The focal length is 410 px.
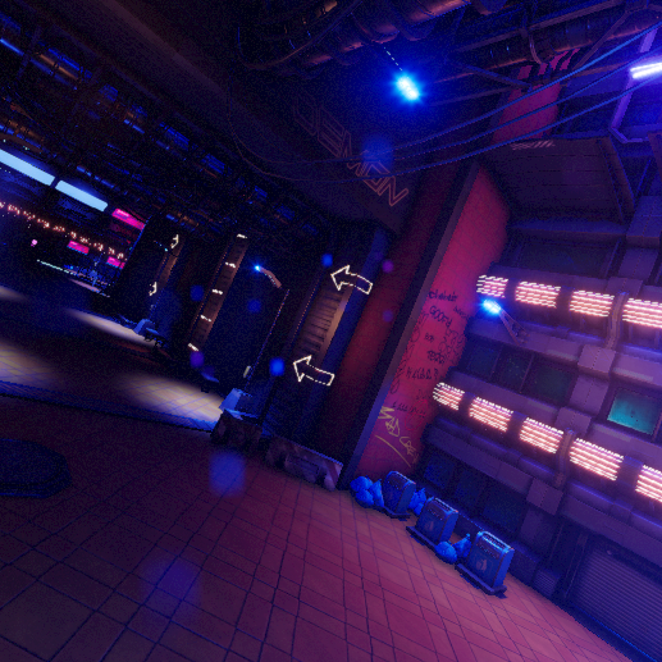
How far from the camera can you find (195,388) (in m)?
18.9

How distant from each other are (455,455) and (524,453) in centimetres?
234

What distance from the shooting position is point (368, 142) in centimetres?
1389

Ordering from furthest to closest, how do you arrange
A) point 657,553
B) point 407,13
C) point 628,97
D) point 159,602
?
point 628,97, point 657,553, point 407,13, point 159,602

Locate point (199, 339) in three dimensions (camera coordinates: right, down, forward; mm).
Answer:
(-7430, 420, 22485)

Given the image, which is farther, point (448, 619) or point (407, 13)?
point (448, 619)

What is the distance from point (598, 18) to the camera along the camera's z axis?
9.98 metres

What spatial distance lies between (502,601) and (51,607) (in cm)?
1071

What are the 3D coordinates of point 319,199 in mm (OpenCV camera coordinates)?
(-494, -5123, 15451)

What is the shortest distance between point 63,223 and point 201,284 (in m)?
36.5

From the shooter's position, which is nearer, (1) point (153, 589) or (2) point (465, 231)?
(1) point (153, 589)

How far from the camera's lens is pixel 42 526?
6248 mm

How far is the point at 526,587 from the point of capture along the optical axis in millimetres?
13237

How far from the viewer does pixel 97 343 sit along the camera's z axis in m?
18.8

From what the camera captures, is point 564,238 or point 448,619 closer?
point 448,619

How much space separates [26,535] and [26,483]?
1.22 m

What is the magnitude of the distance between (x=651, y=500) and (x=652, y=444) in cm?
151

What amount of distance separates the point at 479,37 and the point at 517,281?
27.0ft

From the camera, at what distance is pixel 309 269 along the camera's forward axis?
18867 millimetres

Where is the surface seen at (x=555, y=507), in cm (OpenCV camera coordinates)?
(682, 536, 1345)

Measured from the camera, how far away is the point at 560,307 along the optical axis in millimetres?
14726

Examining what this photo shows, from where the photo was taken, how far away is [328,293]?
54.5 ft

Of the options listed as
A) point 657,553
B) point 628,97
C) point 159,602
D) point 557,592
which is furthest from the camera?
point 628,97
